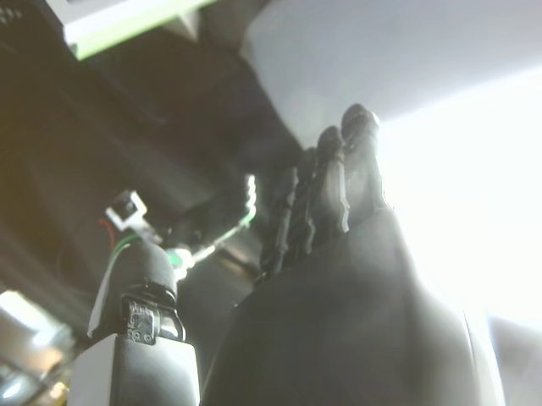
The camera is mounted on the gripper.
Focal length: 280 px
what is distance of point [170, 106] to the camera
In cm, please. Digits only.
53.9

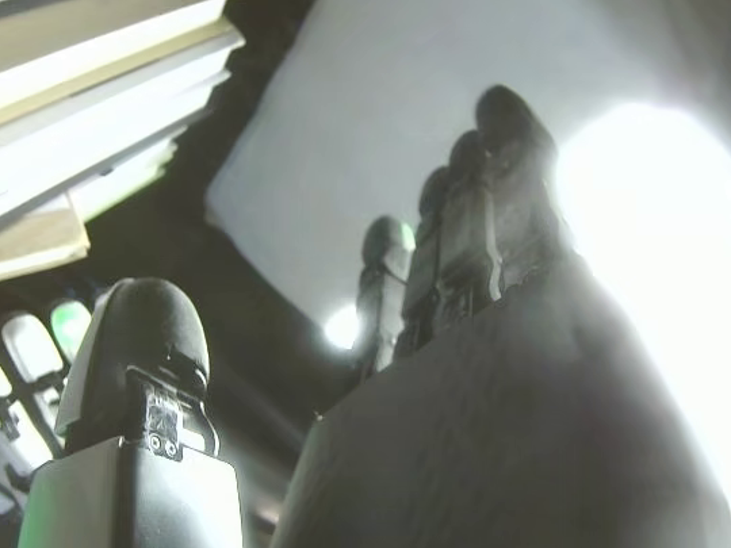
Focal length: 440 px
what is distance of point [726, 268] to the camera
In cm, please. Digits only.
28.3

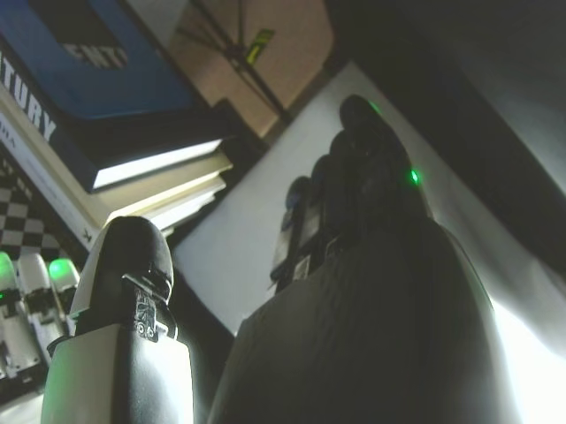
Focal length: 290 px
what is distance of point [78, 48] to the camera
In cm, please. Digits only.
24.4

